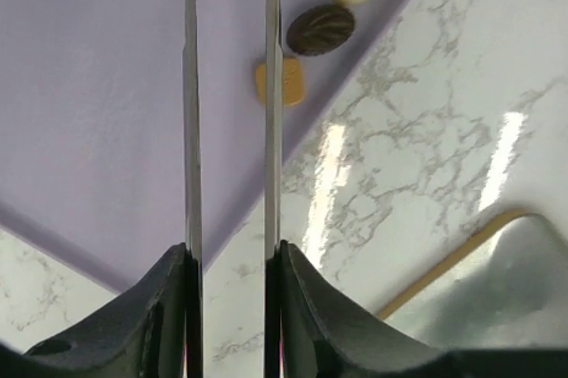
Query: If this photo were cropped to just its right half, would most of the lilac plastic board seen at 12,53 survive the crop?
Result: No.
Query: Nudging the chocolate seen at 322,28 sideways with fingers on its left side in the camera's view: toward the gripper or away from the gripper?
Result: Away from the gripper.
